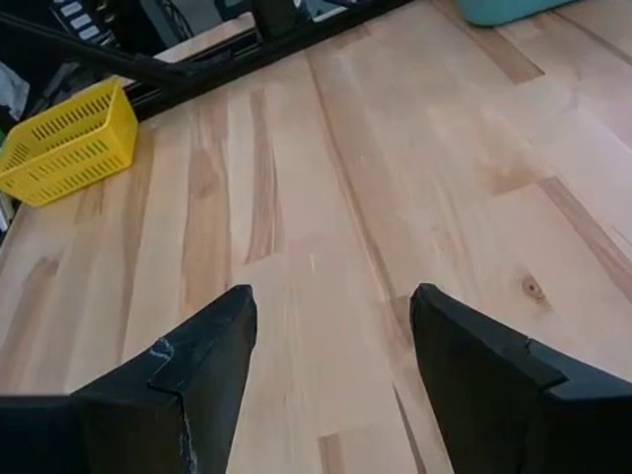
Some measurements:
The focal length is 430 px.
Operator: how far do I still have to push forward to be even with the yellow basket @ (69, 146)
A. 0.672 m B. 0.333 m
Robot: B. 0.333 m
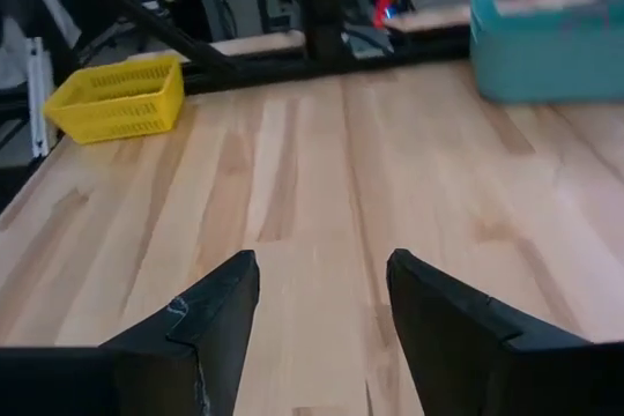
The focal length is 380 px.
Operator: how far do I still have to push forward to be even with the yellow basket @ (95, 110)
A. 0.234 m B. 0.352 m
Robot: B. 0.352 m
